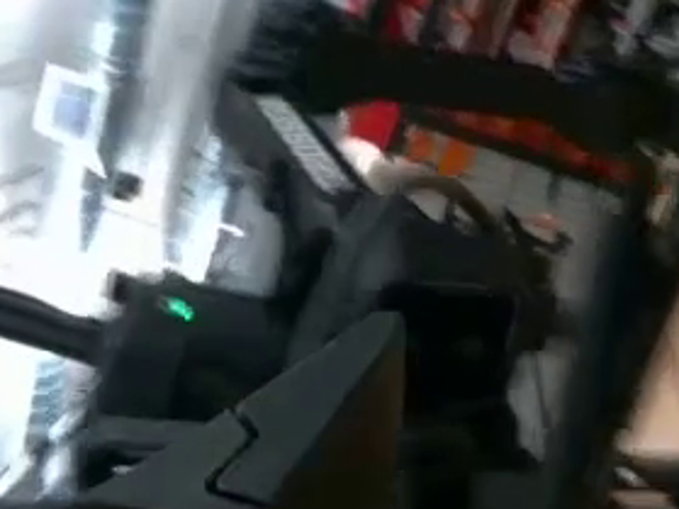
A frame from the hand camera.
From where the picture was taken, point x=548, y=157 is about 2.6m away.
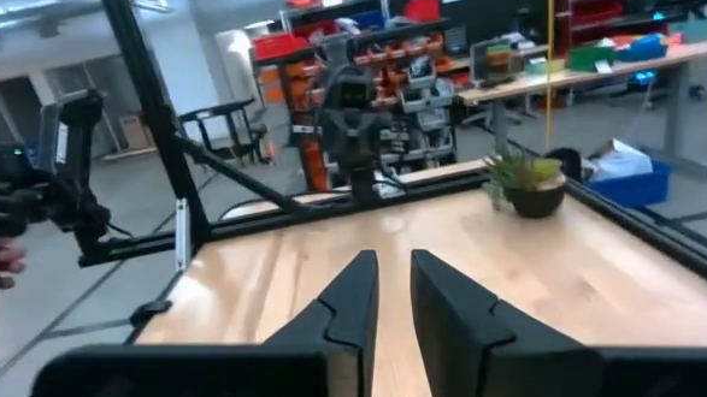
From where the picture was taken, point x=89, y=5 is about 4.5m away.
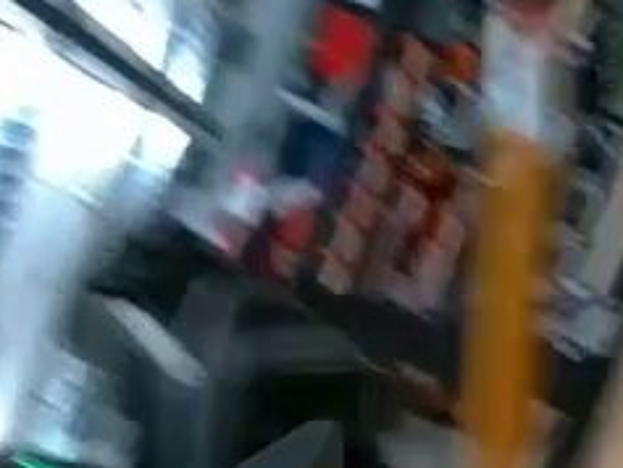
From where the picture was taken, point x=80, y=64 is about 3.5m away.
